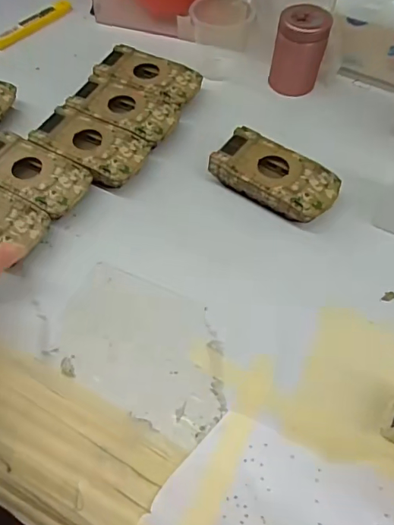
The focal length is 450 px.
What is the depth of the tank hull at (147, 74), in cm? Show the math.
Opposite edges: (105, 57), (199, 90)
Actual size ≈ 9.5 cm
Size in the image = √((199 − 105)² + (90 − 57)²) = 100 px
Distance from the camera = focal length × actual size ÷ size in the image = 450 × 9.5 ÷ 100 = 42.8 cm
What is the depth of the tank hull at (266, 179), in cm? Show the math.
Opposite edges: (220, 147), (331, 206)
Actual size ≈ 10.0 cm
Size in the image = √((331 − 220)² + (206 − 147)²) = 126 px
Distance from the camera = focal length × actual size ÷ size in the image = 450 × 10.0 ÷ 126 = 35.7 cm
